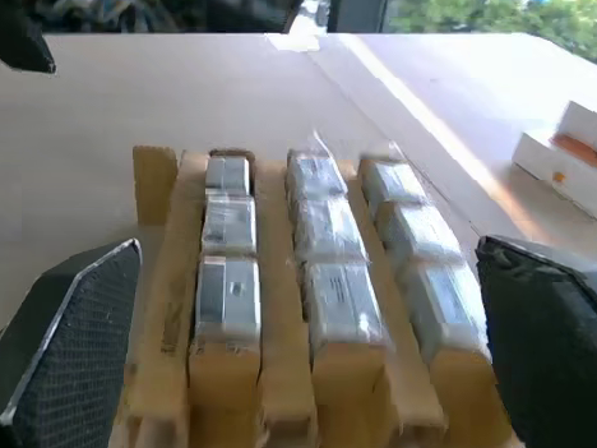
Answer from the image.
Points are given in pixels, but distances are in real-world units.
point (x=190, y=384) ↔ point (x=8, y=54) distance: 20 cm
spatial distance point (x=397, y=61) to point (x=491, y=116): 17 cm
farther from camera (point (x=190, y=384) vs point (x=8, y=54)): point (x=8, y=54)
